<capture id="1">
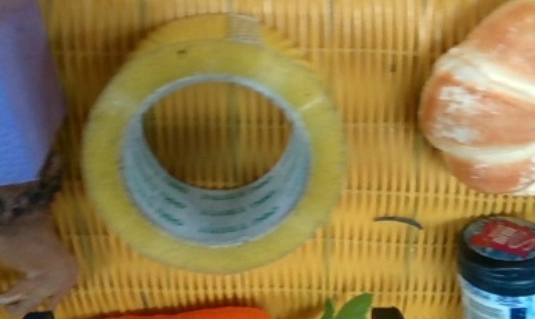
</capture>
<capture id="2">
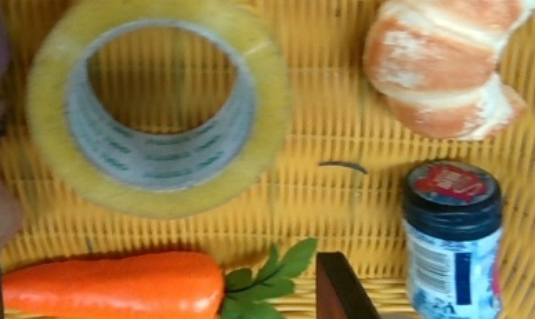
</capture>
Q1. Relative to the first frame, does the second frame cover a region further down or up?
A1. down

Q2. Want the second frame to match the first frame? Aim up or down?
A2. up

